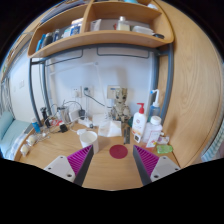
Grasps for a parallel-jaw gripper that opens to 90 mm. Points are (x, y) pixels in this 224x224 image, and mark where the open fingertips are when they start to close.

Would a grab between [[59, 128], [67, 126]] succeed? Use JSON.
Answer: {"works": true}

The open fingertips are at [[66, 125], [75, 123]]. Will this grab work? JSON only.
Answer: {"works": false, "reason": "finger_hits_object"}

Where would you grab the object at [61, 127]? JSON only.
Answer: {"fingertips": [[58, 129], [67, 126]]}

